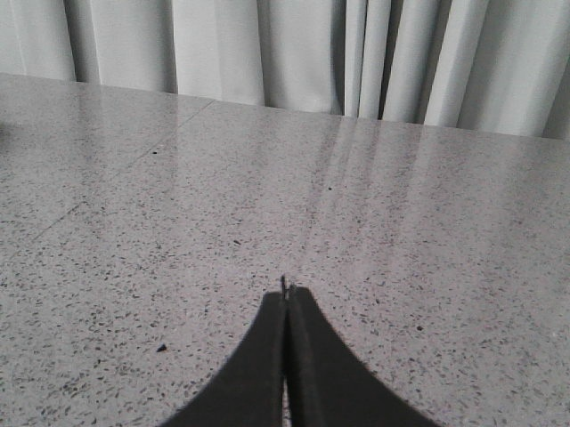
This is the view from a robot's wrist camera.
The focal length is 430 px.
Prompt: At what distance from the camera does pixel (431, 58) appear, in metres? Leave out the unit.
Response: 0.590

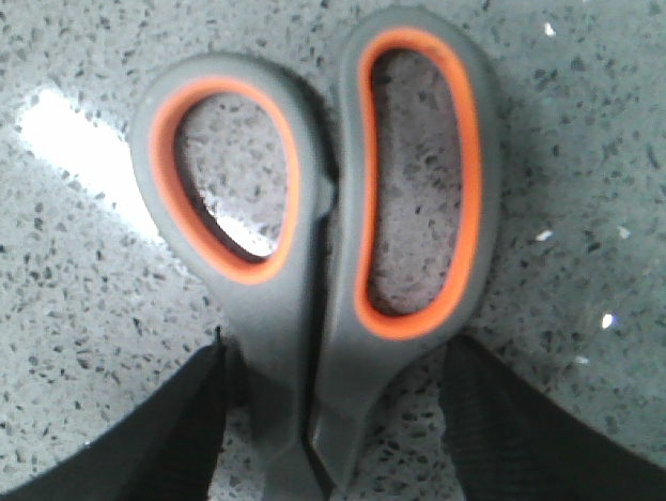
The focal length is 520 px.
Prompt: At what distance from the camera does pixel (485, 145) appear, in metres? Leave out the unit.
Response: 0.109

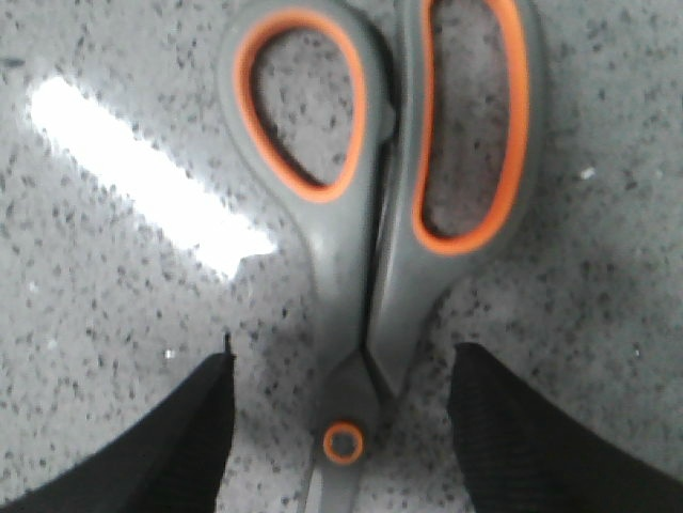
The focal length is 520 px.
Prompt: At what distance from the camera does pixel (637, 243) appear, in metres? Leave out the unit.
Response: 0.139

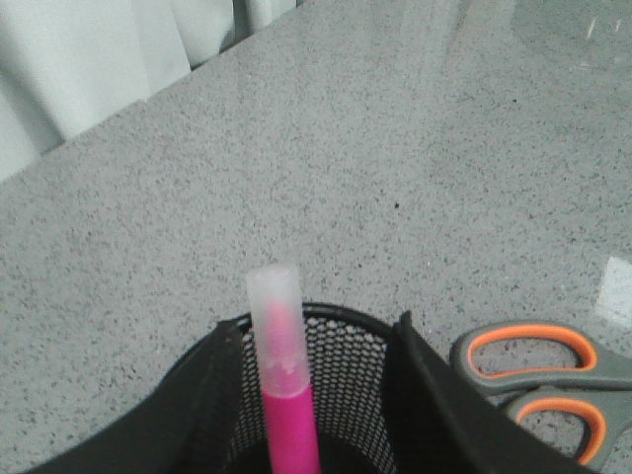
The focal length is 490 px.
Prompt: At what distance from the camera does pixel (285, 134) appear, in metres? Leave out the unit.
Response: 0.376

